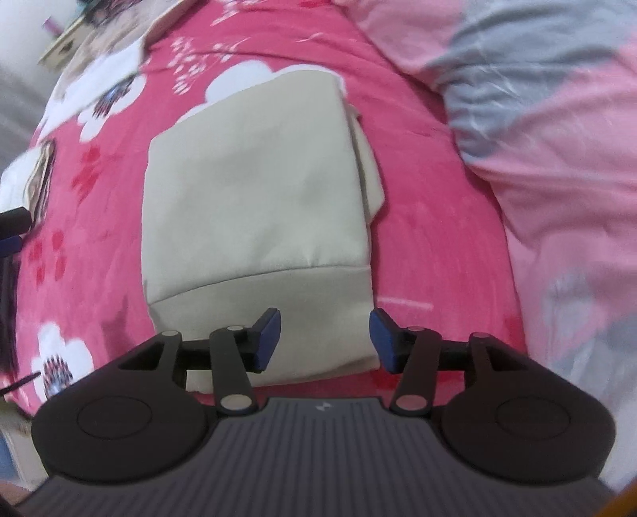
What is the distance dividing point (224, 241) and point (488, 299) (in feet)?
0.739

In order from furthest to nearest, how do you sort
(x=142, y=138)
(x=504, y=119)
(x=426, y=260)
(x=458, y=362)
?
(x=142, y=138) > (x=426, y=260) > (x=504, y=119) > (x=458, y=362)

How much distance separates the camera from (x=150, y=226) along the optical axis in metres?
0.246

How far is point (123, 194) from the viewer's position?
35.0 cm

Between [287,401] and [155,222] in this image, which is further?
[155,222]

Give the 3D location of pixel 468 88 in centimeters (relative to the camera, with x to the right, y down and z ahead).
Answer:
(12.3, -13.3, 20.1)

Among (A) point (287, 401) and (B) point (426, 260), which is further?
(B) point (426, 260)

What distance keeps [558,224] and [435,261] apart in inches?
4.39

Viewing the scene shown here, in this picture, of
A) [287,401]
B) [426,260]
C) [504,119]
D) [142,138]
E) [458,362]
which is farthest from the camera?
[142,138]

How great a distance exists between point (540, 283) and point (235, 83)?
1.359ft

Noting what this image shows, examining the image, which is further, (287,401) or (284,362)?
(284,362)

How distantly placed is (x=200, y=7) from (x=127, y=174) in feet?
1.375

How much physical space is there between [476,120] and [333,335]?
205mm

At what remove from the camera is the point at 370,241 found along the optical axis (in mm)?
247

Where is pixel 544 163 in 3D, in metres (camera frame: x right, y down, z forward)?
(0.152, -0.057, 0.156)

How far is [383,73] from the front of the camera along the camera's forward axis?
30.2 centimetres

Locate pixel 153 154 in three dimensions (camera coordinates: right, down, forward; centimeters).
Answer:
(-18.9, -10.3, 28.3)

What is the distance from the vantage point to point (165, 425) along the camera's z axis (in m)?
0.044

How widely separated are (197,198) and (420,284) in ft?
0.680

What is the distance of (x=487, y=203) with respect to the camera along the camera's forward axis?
0.244 meters

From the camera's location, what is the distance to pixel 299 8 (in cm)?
36.6

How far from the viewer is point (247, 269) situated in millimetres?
220

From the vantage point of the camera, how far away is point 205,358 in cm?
8.1
